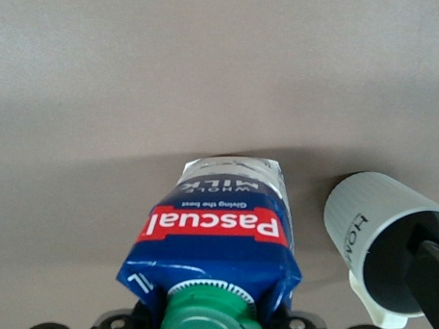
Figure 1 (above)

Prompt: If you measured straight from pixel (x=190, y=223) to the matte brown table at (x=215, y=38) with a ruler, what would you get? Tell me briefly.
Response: Somewhere around 194 millimetres.

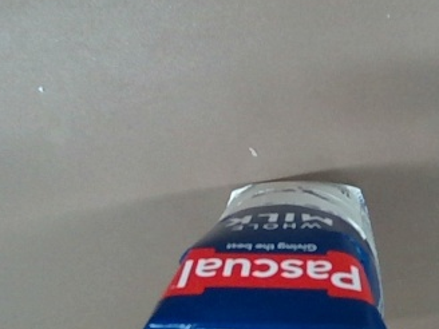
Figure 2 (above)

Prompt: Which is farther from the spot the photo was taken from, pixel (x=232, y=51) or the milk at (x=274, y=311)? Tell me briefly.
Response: Looks like pixel (x=232, y=51).

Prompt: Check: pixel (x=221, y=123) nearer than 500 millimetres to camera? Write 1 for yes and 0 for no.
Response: 1

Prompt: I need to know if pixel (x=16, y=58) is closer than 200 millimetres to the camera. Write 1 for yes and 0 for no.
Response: 0

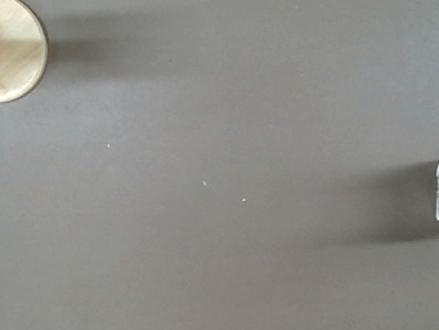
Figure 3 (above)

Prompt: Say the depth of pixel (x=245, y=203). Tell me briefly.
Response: 616 millimetres, roughly.

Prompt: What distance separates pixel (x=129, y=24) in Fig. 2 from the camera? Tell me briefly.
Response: Somewhere near 299 millimetres.

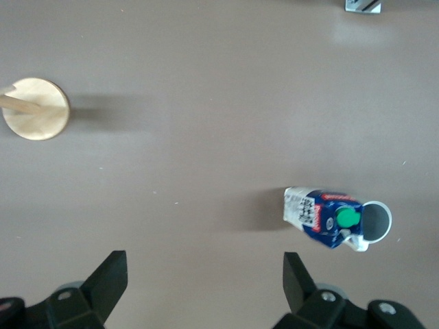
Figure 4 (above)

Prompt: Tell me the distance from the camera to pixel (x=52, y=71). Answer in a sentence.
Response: Pixel (x=52, y=71) sits about 543 millimetres away.

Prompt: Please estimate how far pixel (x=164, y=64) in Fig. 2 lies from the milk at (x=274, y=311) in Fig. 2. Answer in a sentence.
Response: It comes to 202 millimetres.

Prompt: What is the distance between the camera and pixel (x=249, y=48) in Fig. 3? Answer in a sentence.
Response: Pixel (x=249, y=48) in Fig. 3 sits about 602 millimetres away.

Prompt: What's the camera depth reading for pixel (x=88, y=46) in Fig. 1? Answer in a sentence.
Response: I'd estimate 299 millimetres.

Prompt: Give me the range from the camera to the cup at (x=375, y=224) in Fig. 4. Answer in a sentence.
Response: The depth is 536 millimetres.

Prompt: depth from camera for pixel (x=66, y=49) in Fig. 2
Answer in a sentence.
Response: It's 307 millimetres away.

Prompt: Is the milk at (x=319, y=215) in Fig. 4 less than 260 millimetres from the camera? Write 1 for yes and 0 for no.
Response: 0

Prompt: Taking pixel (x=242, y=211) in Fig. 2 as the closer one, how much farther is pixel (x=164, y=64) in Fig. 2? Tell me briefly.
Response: Around 104 millimetres, I think.

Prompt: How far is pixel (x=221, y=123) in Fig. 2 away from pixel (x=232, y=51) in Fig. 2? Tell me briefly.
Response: About 41 millimetres apart.

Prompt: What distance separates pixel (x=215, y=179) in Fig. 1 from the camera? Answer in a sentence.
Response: The depth is 199 millimetres.

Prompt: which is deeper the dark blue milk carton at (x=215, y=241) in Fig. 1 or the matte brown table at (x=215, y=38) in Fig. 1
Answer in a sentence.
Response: That's the matte brown table.

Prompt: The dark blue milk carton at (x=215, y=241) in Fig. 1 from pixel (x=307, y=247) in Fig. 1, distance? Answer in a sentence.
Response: My estimate is 231 millimetres.

